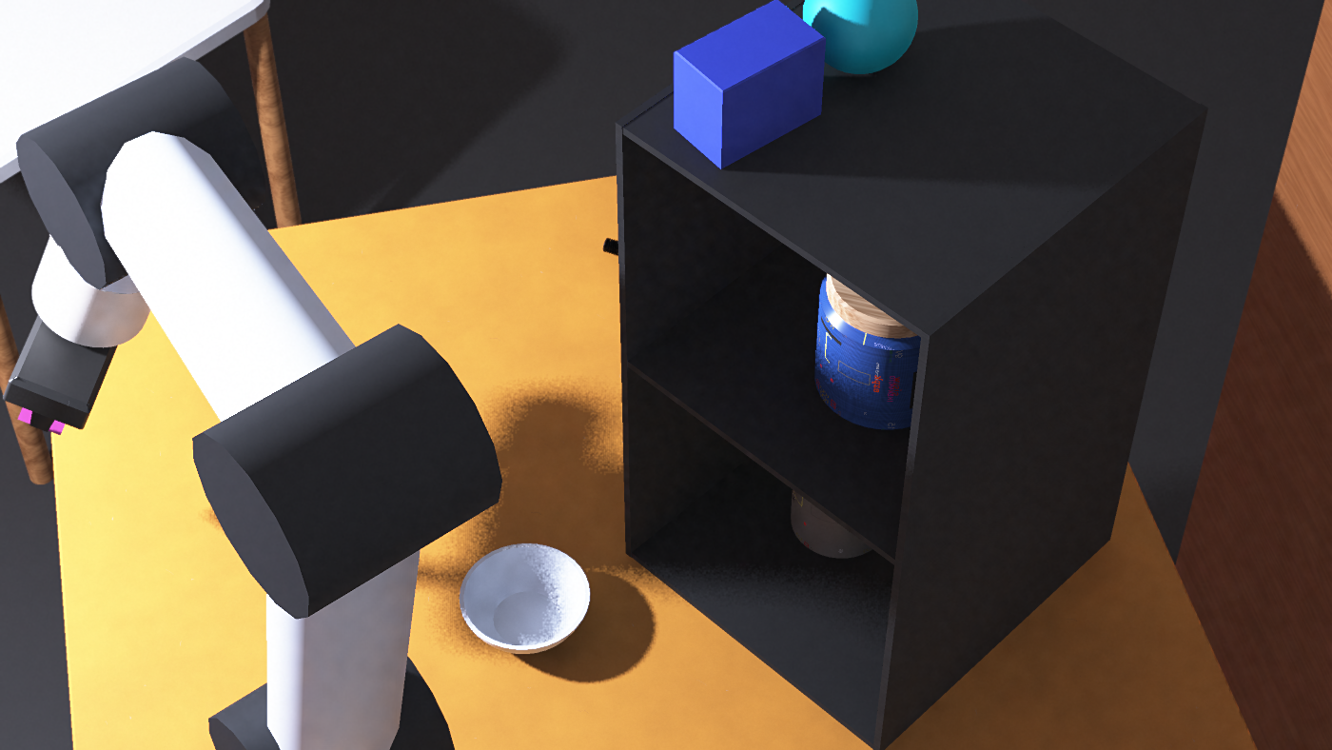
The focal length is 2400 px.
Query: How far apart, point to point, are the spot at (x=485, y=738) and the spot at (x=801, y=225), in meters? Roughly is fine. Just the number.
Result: 0.5
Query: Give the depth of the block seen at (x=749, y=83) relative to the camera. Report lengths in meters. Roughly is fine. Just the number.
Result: 1.3
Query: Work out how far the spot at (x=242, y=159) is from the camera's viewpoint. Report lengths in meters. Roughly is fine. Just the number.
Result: 1.4
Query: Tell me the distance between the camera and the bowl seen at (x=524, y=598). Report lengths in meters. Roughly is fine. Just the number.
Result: 1.7
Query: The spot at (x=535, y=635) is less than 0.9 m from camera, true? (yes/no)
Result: No
